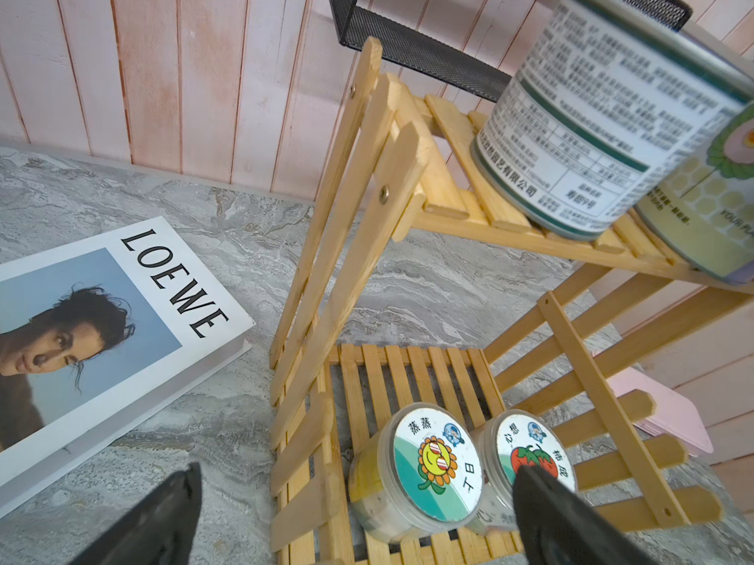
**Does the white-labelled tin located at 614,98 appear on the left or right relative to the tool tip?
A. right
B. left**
A.

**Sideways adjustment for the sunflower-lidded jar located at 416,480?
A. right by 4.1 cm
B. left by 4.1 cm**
A.

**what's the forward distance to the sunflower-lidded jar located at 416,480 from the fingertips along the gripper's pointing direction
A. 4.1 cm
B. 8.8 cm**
B.

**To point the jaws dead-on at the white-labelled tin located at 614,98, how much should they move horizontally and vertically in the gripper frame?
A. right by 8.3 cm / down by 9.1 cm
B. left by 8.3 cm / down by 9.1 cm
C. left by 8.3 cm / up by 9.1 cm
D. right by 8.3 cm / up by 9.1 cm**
D.

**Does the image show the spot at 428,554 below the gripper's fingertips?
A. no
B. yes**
B.

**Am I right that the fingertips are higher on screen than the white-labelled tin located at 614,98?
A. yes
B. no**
B.

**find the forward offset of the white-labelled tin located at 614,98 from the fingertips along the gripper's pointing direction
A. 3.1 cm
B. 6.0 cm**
B.

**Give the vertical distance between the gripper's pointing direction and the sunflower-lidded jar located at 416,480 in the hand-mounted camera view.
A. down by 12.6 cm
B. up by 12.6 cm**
A.

